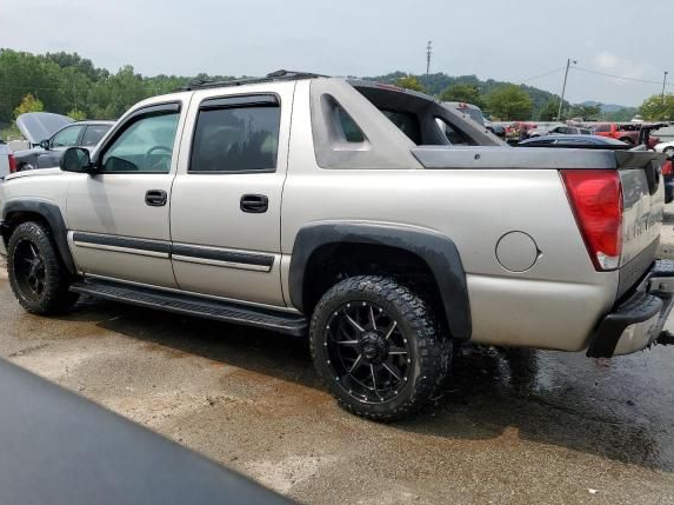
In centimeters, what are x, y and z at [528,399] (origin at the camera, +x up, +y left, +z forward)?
(-85, -111, 356)

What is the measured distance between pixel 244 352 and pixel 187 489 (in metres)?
3.33

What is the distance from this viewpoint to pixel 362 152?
10.6ft

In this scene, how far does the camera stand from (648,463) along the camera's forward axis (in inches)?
112

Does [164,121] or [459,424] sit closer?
[459,424]

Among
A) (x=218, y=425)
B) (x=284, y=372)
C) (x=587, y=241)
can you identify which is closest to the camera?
(x=587, y=241)

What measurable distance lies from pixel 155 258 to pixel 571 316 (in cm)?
261

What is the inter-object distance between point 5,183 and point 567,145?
21.5ft

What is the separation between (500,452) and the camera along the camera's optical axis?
2.94 m

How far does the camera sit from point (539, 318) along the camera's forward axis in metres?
2.77

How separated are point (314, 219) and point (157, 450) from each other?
2.32 meters

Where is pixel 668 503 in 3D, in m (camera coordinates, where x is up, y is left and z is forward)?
(-1.03, -1.37, 2.53)

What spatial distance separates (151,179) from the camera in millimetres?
4034

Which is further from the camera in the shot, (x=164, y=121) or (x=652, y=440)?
(x=164, y=121)

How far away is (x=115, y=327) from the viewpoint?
15.7 feet

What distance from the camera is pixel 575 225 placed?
8.60 feet

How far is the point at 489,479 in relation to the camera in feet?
8.85

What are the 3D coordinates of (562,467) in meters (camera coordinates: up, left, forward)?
(-0.98, -1.03, 2.80)

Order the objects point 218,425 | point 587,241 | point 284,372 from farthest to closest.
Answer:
1. point 284,372
2. point 218,425
3. point 587,241

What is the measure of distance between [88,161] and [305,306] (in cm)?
202

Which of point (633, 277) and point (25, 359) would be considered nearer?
point (633, 277)

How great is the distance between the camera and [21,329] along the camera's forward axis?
186 inches

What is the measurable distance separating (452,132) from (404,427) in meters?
2.36
